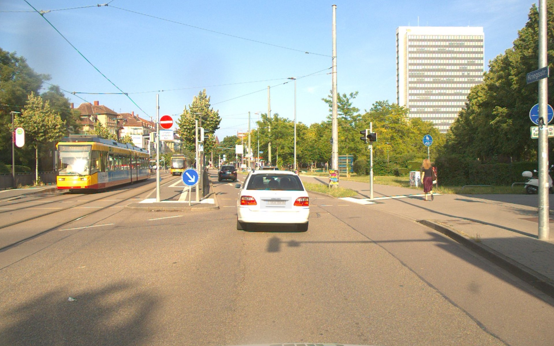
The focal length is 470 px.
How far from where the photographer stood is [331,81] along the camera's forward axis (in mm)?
29766

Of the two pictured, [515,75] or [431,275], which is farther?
[515,75]

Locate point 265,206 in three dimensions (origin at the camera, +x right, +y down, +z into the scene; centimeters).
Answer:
(-26, 70, 1040)

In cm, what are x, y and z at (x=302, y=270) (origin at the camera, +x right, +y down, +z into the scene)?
(39, 139, 701)

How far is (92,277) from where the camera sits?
21.3ft

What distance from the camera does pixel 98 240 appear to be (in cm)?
973

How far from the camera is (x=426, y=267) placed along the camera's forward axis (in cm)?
715

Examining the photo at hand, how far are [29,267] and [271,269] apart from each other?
11.9 feet

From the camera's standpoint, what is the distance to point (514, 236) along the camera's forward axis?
9.06m

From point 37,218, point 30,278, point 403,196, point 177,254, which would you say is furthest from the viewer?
point 403,196

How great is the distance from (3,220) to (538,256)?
527 inches

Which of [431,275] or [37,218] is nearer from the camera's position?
[431,275]

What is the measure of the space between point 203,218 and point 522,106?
26594mm

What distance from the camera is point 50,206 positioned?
718 inches

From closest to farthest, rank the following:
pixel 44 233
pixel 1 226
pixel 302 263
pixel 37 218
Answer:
pixel 302 263 → pixel 44 233 → pixel 1 226 → pixel 37 218

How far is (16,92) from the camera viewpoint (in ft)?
153

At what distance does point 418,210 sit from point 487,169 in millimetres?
16511

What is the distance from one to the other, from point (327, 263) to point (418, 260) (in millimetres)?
1593

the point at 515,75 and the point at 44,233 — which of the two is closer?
the point at 44,233

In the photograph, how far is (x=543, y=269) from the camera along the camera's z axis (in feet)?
20.9

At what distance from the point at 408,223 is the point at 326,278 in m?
6.92

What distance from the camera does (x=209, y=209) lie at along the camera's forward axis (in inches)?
655

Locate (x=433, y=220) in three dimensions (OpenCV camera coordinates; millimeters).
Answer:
(4118, 1189, 12264)
